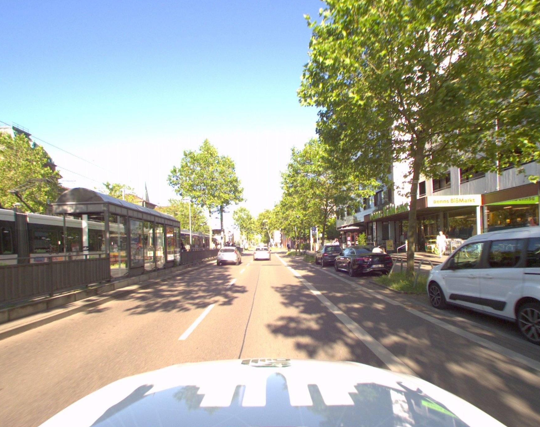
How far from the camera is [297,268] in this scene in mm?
19563

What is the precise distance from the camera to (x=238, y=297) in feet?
29.0

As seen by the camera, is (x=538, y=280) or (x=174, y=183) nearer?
(x=538, y=280)

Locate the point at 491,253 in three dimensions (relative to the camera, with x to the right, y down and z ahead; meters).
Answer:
(4.06, 0.74, 5.61)

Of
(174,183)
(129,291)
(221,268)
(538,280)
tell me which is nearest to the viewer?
(538,280)

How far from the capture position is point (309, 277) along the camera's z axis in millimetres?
14036

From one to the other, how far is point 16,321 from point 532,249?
9.04 meters

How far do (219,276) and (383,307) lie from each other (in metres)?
9.33

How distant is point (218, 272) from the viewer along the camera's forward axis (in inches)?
672

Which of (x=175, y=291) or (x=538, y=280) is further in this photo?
(x=175, y=291)

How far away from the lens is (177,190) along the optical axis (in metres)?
31.6

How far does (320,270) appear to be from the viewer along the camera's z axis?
17.9 meters

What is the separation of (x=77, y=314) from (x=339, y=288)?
310 inches

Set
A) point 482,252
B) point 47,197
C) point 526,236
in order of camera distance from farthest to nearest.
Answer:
1. point 47,197
2. point 482,252
3. point 526,236

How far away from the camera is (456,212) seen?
24.5 metres

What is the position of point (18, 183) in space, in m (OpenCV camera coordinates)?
(-27.82, -3.18, 32.84)

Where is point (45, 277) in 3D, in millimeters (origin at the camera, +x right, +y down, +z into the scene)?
(-5141, 1442, 6598)

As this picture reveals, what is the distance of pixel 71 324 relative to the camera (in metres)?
5.59

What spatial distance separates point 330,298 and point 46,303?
7.03 m

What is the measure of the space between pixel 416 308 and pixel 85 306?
8.03 meters

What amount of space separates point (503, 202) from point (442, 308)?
53.2 feet

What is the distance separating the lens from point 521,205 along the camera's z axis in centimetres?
2005

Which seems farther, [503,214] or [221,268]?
[503,214]
